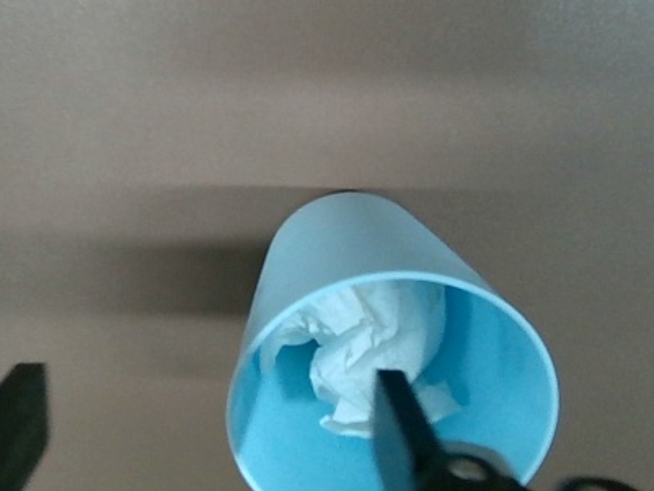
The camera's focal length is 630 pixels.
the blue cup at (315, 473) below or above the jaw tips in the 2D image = below
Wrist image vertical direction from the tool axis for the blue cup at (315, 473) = down
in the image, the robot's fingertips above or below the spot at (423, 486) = above
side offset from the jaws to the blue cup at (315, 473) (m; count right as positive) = 0.028
